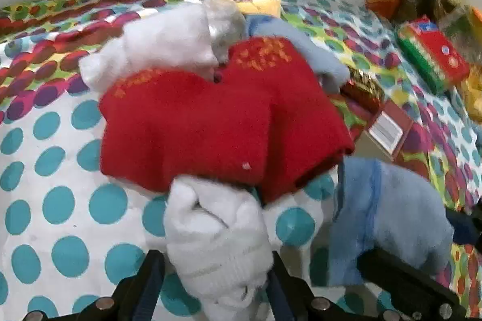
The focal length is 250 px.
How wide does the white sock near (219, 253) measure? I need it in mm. ~43 millimeters
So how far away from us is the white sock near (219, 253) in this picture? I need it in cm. ~9.3 centimeters
